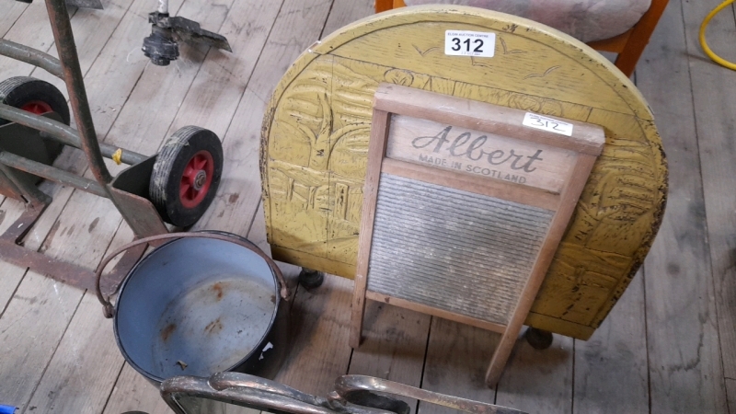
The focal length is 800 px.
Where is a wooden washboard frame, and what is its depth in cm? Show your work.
Pixel: (465, 208)
Edges: (355, 346), (510, 109)
Apparent size = √((510 - 355)² + (346 - 109)²) = 283 px
True size ≈ 41.6 cm
Distance = focal length × true size / apparent size = 800 × 41.6 / 283 = 117.6 cm
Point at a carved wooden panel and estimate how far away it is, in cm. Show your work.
Pixel: (507, 78)
Edges: (270, 106), (664, 186)
Apparent size = √((664 - 270)² + (186 - 106)²) = 402 px
True size ≈ 56.9 cm
Distance = focal length × true size / apparent size = 800 × 56.9 / 402 = 113.2 cm
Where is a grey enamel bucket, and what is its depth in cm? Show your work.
Pixel: (200, 307)
Edges: (100, 302), (288, 311)
Apparent size = √((288 - 100)² + (311 - 302)²) = 188 px
True size ≈ 33.9 cm
Distance = focal length × true size / apparent size = 800 × 33.9 / 188 = 144.3 cm
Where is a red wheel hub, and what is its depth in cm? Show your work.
Pixel: (196, 179)
Edges: (186, 207), (206, 151)
Apparent size = √((206 - 186)² + (207 - 151)²) = 59 px
True size ≈ 11.8 cm
Distance = focal length × true size / apparent size = 800 × 11.8 / 59 = 160.0 cm
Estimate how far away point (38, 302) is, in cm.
151.4
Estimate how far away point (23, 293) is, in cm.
152.4
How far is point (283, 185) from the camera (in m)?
1.277
